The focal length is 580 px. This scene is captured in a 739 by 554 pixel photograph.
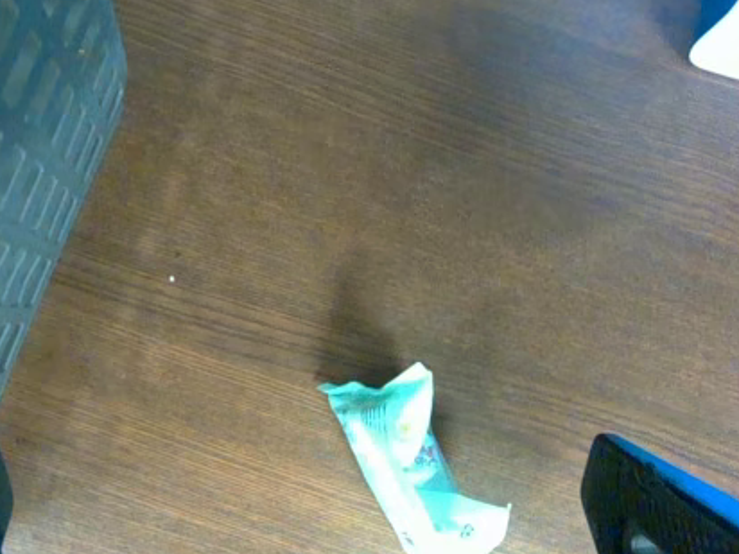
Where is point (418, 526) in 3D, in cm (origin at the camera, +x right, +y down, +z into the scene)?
(2.6, 13.6, 32.4)

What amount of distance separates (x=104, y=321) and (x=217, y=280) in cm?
7.3

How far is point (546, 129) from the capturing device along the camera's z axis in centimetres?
40.7

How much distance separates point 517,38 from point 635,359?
0.229 meters

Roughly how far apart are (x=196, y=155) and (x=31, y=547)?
25.6cm

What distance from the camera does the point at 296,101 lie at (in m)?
0.380

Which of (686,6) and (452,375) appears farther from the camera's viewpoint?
(686,6)

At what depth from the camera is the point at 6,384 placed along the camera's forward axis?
0.326 meters

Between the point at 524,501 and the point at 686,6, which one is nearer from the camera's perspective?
the point at 524,501

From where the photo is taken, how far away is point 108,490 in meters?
0.331

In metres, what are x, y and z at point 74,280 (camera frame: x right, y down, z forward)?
(-0.182, 0.002, 0.341)

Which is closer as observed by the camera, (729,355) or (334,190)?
(334,190)

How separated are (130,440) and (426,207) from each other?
235 millimetres

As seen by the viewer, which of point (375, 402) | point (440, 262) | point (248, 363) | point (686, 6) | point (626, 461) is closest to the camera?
point (626, 461)

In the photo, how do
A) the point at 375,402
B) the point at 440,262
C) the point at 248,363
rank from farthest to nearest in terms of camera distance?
the point at 440,262 > the point at 248,363 > the point at 375,402

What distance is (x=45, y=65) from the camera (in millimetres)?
215

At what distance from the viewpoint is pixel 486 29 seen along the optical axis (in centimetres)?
40.9

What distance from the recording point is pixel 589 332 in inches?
15.52

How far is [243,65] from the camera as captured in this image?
0.377 m

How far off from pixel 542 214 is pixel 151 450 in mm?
291

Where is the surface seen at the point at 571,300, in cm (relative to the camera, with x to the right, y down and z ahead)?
(12.9, 1.5, 39.5)

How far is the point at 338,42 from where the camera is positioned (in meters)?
0.390

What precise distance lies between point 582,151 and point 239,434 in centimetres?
29.2
